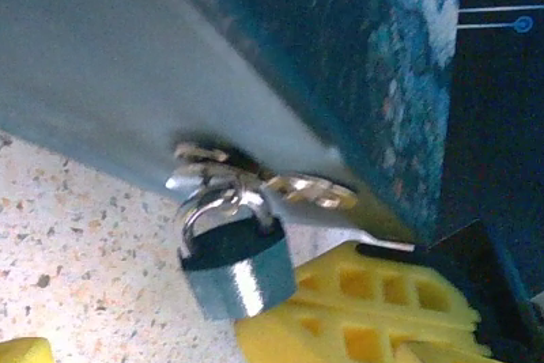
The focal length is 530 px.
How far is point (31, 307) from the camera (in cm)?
12.8
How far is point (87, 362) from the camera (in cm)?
14.7
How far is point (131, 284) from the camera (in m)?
0.161
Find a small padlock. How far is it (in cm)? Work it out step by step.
Location: (237, 265)
Edges: (181, 264), (285, 240)
Apparent size = √((285 - 181)² + (264 - 240)²) = 107 px
Real size ≈ 2.4 cm
Distance from the camera = focal length · real size / apparent size = 530 · 2.4 / 107 = 11.9 cm
